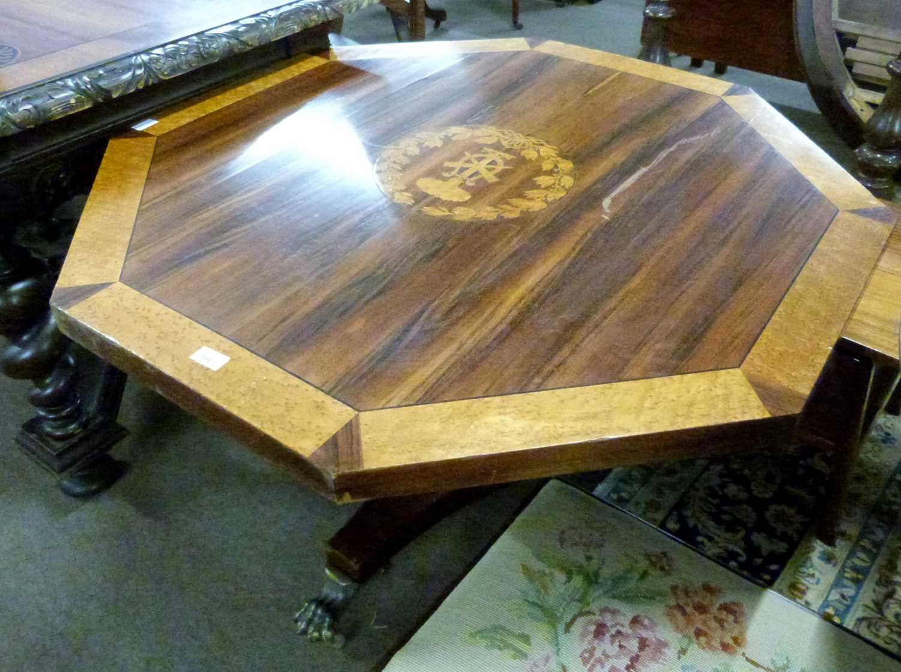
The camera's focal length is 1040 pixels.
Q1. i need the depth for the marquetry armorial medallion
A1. about 4.2 feet

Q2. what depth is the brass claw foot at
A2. about 4.3 feet

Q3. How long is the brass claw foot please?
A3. about 0.3 feet

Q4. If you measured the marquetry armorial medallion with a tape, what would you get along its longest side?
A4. about 0.8 feet

